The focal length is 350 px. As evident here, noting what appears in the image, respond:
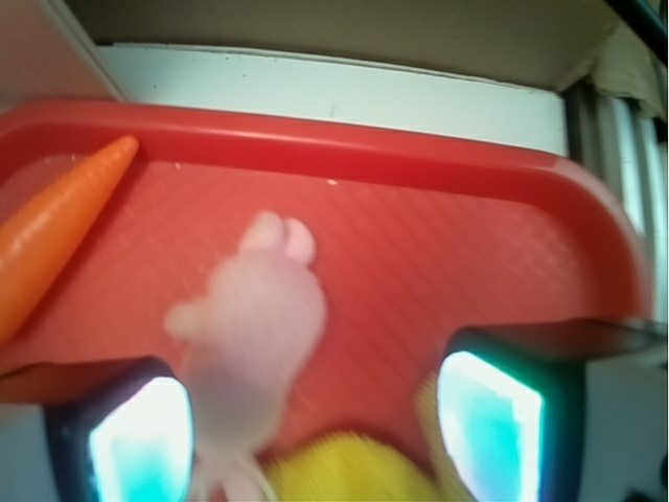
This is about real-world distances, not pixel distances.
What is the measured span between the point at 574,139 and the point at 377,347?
5.61 inches

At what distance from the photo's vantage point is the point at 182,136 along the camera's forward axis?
12.9 centimetres

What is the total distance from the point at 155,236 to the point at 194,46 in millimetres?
93

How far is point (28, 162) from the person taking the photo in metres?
0.14

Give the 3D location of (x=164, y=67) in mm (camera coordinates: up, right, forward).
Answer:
(87, -71, 153)

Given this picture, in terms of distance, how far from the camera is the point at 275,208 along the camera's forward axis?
141 millimetres

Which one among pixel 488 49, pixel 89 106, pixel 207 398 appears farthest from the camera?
pixel 488 49

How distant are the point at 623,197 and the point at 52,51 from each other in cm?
23.8

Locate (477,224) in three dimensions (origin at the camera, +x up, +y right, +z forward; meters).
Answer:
(0.014, 0.068, 0.146)

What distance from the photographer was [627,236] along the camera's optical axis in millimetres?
133

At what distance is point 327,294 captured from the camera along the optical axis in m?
0.14

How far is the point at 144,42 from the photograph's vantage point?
6.04 inches

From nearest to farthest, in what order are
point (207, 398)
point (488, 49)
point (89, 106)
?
point (207, 398) < point (89, 106) < point (488, 49)

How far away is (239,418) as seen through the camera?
0.10 meters

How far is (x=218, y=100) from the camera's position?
0.15 m

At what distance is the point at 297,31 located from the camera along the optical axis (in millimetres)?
146

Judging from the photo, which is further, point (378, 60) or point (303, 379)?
point (378, 60)

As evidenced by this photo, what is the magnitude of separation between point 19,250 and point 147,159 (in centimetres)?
5.8

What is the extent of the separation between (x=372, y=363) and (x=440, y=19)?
0.14 meters

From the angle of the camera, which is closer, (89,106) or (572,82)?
(89,106)

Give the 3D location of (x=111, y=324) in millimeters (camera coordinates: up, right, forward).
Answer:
(-27, -80, 130)

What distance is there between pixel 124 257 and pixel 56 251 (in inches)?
0.93

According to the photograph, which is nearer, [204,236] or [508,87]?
[204,236]
